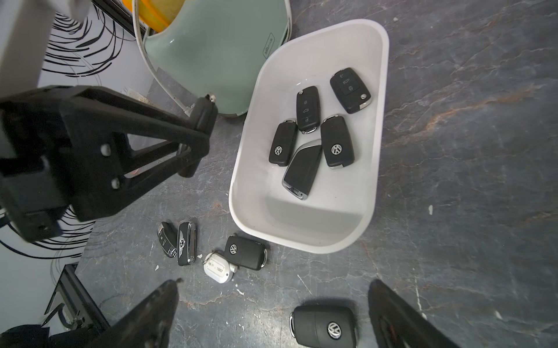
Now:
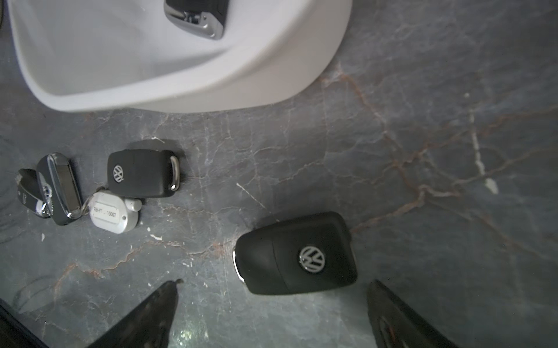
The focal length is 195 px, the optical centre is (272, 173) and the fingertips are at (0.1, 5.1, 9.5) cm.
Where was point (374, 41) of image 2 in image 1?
[375, 229]
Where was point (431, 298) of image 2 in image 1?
out of view
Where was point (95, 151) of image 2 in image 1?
[214, 227]
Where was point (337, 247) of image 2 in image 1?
[348, 328]
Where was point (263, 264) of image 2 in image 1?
[308, 326]
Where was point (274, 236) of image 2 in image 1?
[316, 312]
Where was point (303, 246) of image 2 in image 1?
[331, 321]
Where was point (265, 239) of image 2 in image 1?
[311, 312]
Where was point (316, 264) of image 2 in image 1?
[336, 334]
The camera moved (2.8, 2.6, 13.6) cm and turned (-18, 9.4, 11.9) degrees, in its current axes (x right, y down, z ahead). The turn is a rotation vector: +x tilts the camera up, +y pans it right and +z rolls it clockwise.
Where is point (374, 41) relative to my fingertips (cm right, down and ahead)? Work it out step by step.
Same point in image 1: (375, 229)
Lens distortion: small, but non-square pixels can throw off triangulation
Depth by eye ≈ 9.3 cm
Right of the camera ≈ 4.9 cm
Down from the camera ≈ -5.8 cm
Offset = (right, down, depth) − fingertips = (4.9, -5.8, 9.3) − (0.1, 5.1, 9.5) = (4.8, -10.9, -0.2) cm
Between the fingers? no
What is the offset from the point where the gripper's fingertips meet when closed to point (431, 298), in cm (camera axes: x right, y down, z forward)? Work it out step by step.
Same point in image 1: out of view, so can't triangulate
Depth by eye ≈ 8.9 cm
Right of the camera ≈ 7.3 cm
Down from the camera ≈ 5.4 cm
Offset = (right, down, depth) − fingertips = (7.3, 5.4, 8.9) − (0.1, 5.1, 9.5) = (7.2, 0.3, -0.6) cm
Between the fingers? no
